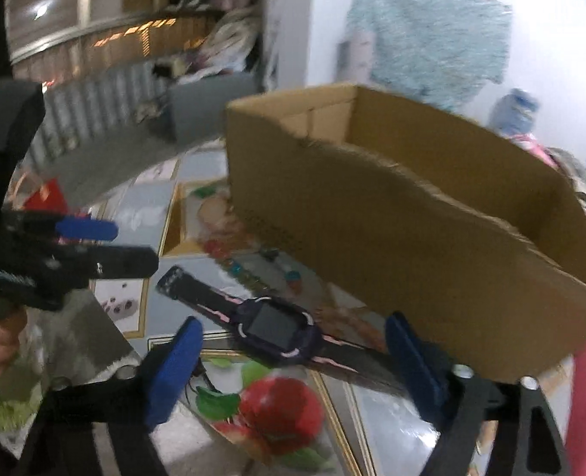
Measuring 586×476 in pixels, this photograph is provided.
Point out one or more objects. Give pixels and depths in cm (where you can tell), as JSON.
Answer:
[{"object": "railing", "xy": [79, 107]}, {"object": "turquoise cloth", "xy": [424, 46], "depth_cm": 150.4}]

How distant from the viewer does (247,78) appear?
4.769 ft

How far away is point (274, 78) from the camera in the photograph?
184.3 centimetres

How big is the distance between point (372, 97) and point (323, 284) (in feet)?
0.873

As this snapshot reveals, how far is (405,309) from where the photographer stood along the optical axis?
17.0cm

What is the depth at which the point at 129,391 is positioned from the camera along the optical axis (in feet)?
0.193

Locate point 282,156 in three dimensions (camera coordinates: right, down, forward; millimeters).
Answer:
(-7, -55, 172)

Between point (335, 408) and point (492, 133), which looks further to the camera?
point (492, 133)

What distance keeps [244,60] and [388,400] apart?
208.5 cm

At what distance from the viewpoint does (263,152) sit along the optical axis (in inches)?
7.21

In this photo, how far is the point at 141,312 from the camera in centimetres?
18.0

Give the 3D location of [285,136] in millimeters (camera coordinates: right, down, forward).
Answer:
(-5, -65, 161)

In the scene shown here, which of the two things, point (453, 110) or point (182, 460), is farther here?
point (453, 110)

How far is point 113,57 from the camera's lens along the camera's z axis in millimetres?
1544

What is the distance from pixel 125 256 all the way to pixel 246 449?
0.131 meters

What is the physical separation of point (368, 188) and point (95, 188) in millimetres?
1593

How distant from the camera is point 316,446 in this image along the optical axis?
0.121 m

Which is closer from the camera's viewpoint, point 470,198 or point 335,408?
point 335,408
